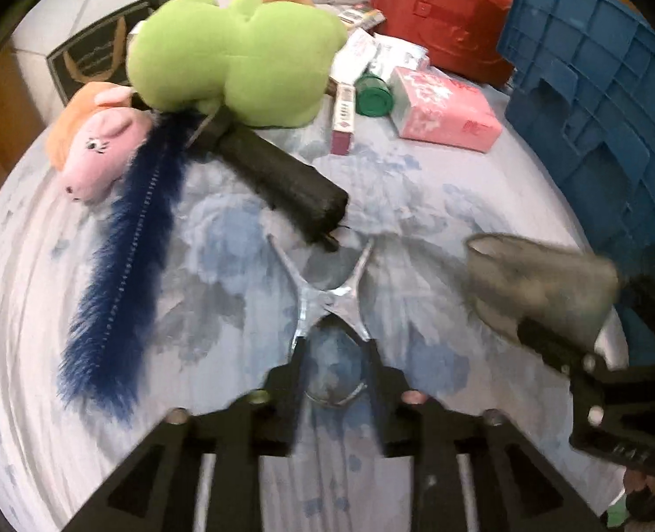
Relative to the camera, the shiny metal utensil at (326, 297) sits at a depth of 18.0 cm.
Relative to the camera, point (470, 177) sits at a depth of 27.5 cm.
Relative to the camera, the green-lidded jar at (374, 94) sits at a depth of 28.9 cm.
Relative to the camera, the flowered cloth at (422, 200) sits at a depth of 24.9 cm.
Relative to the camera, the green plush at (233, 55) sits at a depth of 19.9 cm.
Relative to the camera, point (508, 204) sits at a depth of 26.4 cm.
